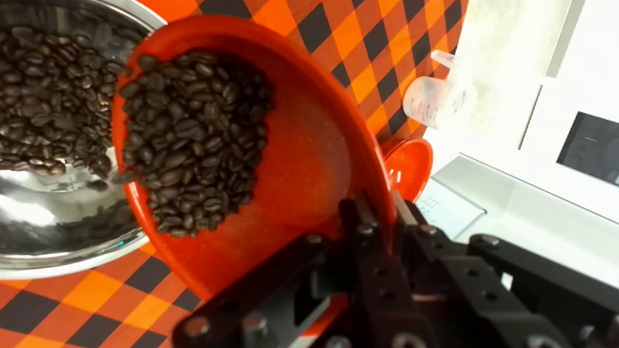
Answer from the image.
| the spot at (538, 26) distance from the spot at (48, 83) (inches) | 107.5 |
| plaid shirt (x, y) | Can't see any plaid shirt. |
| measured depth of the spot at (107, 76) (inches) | 10.6 |
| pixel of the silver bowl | (62, 237) |
